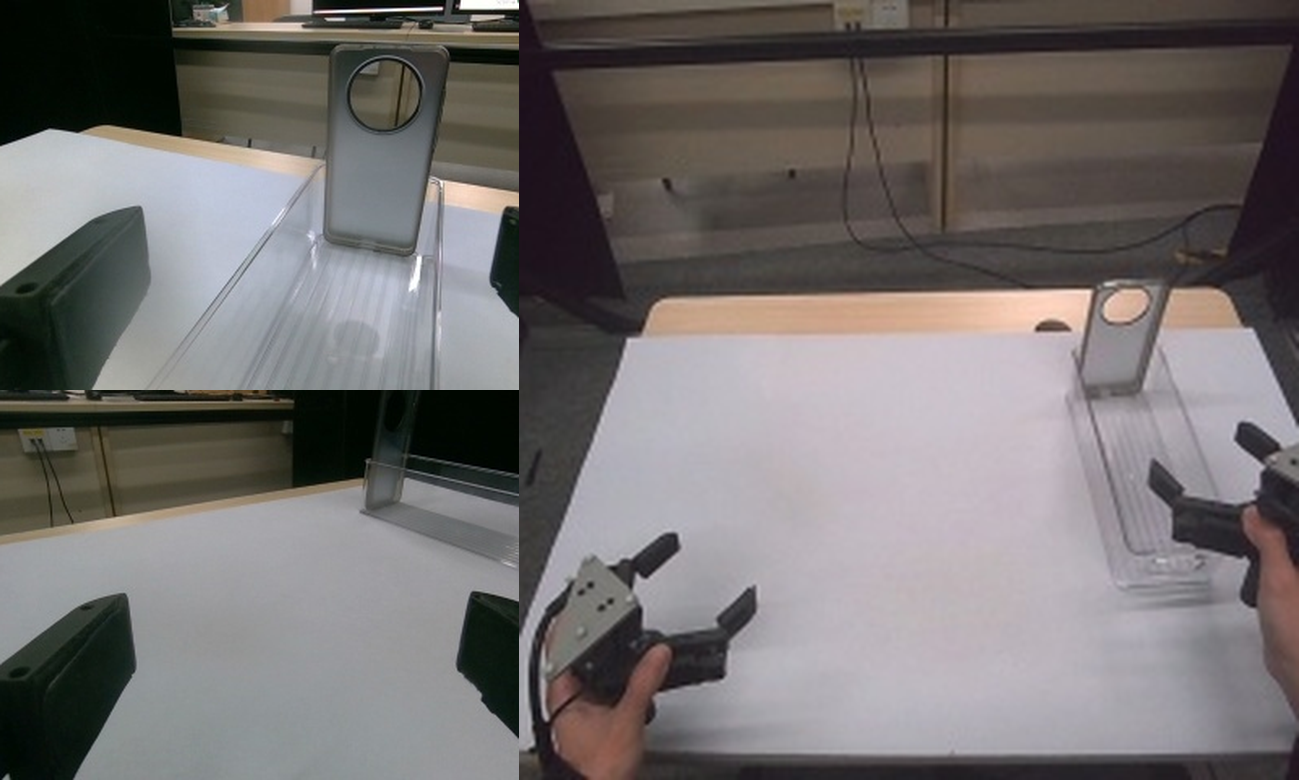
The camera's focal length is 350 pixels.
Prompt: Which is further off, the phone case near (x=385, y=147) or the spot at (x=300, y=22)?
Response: spot at (x=300, y=22)

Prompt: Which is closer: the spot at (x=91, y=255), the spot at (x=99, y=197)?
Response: spot at (x=91, y=255)

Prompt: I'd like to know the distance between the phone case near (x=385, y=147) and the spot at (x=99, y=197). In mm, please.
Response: 321

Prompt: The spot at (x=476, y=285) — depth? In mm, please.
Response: 256

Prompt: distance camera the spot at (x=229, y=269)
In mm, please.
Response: 296

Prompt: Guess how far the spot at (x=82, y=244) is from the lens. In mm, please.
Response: 74

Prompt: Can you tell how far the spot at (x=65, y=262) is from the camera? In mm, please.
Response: 67

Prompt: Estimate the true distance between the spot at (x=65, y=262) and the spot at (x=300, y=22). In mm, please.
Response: 1897

